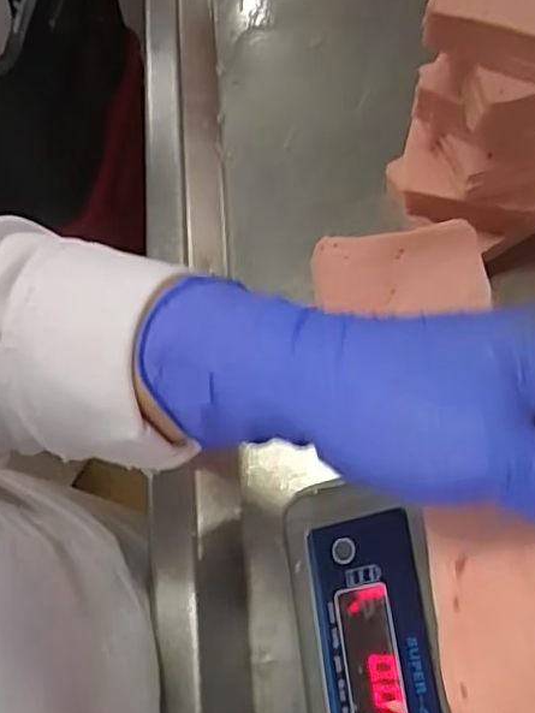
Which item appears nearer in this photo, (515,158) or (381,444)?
(381,444)

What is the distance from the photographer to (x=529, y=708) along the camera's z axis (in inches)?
7.49

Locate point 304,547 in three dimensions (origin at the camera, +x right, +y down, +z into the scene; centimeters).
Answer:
(2.0, 10.0, 37.5)

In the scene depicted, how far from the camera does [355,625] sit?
0.347 metres

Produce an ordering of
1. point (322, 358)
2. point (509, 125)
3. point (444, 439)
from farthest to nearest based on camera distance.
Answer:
point (509, 125), point (322, 358), point (444, 439)

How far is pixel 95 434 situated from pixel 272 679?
8.57 inches

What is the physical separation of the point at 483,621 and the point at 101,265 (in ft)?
0.570

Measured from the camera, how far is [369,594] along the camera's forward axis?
35.1 cm

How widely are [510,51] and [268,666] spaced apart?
1.160 feet

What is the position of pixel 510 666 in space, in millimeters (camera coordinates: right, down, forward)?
(67, 85, 194)

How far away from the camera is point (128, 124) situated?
1093mm

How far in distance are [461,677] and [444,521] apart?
43mm

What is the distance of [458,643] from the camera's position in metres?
0.201

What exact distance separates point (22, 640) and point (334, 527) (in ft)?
0.550

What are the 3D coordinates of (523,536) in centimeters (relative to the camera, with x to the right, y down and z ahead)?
(7.1, 5.0, 19.5)

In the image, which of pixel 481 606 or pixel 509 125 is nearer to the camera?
pixel 481 606

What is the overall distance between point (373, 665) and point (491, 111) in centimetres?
28.8

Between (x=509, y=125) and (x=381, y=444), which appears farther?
(x=509, y=125)

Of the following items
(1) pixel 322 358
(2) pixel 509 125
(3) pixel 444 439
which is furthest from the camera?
(2) pixel 509 125

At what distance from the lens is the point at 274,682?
15.84 inches

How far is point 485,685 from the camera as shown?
19.6cm

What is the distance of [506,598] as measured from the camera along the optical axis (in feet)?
0.641

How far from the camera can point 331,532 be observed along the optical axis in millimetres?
365
